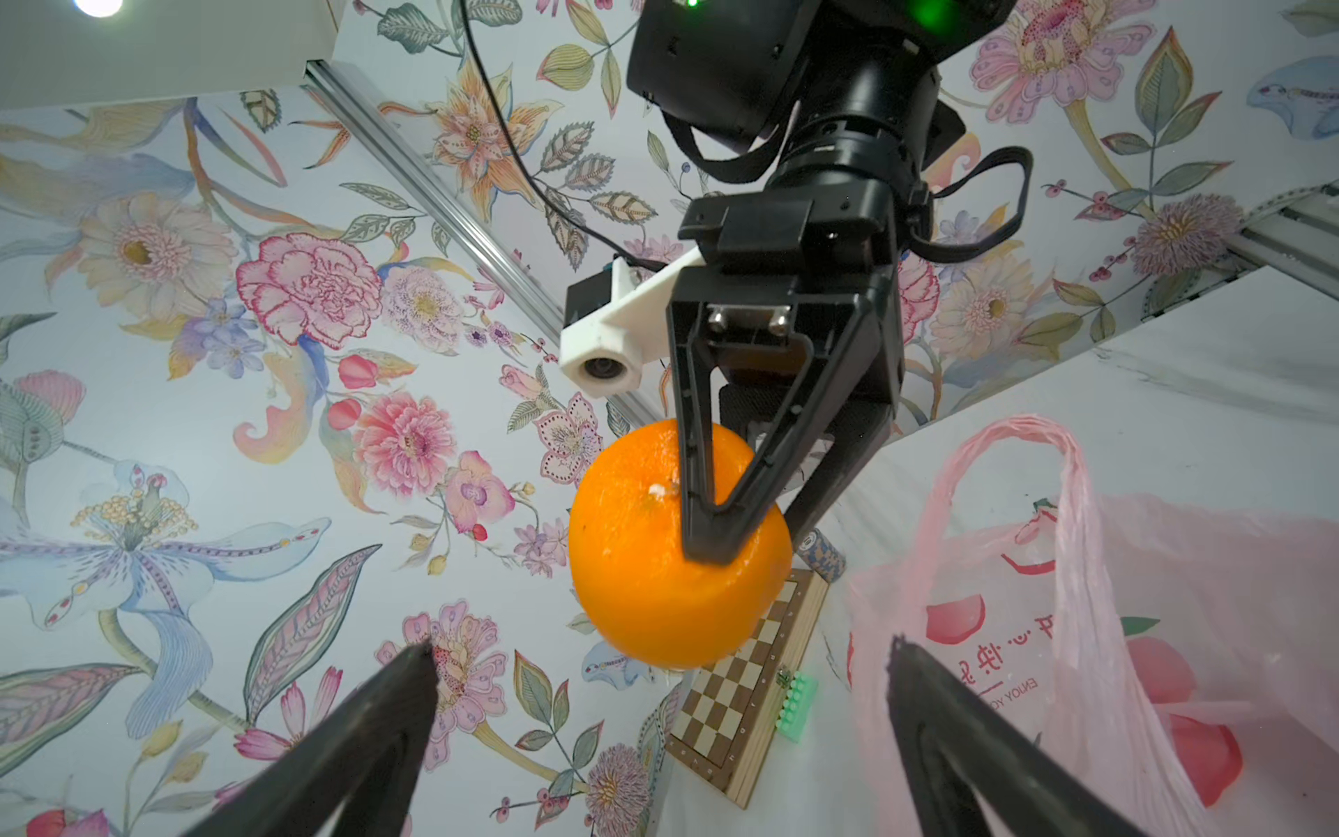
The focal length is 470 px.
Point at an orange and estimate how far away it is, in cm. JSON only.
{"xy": [676, 612], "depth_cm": 13.9}
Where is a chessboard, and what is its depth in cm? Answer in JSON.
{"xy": [722, 727], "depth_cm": 51.0}
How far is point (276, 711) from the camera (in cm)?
40.2
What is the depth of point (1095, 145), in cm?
50.2
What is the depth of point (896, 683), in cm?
9.3
